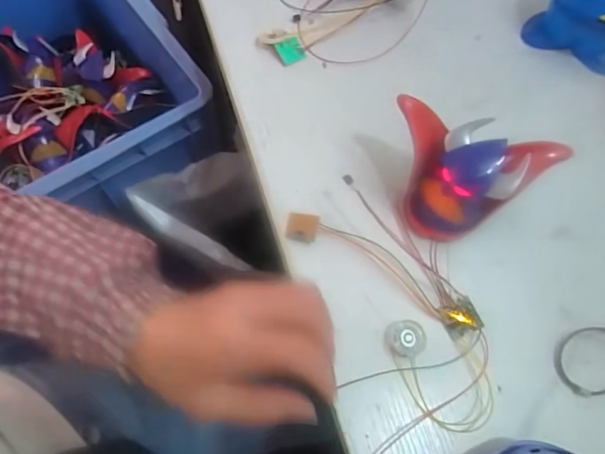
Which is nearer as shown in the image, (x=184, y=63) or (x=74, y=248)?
(x=74, y=248)

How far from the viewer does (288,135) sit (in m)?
0.401

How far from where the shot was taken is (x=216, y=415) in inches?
9.79

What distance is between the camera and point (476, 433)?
0.309m

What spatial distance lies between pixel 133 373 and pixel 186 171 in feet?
1.036

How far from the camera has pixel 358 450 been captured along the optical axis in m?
0.302

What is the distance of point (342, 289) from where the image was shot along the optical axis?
13.80 inches

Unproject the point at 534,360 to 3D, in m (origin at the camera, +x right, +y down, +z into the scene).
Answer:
(0.171, 0.099, 0.334)

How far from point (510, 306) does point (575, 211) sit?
0.110 m

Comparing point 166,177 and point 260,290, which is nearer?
point 260,290

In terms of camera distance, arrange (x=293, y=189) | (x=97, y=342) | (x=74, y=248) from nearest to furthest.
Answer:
(x=97, y=342)
(x=74, y=248)
(x=293, y=189)

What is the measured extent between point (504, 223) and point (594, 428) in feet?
0.517

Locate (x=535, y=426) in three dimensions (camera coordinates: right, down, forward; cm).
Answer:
(16.2, 13.9, 31.5)

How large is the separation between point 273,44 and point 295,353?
1.004 ft

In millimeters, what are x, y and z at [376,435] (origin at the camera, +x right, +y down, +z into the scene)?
(50, 142, 307)

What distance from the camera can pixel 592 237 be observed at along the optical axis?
379 mm

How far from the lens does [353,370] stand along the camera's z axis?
324 mm

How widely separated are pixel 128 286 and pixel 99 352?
4.2 centimetres

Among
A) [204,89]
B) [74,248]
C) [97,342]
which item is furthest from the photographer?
[204,89]

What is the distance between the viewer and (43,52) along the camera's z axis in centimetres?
61.8

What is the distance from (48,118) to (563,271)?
61.1cm

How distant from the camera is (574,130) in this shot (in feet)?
1.329

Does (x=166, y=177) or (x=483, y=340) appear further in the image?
(x=166, y=177)
